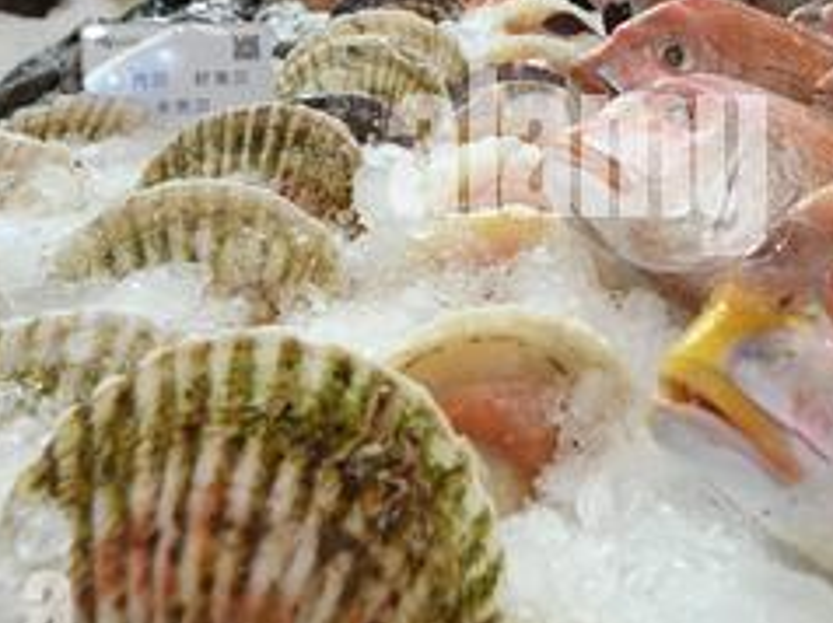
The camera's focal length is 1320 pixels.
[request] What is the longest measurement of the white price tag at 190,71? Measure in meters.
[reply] About 0.099 m.
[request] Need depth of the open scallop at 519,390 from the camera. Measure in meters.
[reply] About 0.416 m.
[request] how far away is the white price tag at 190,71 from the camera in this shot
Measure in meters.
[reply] About 0.697 m.
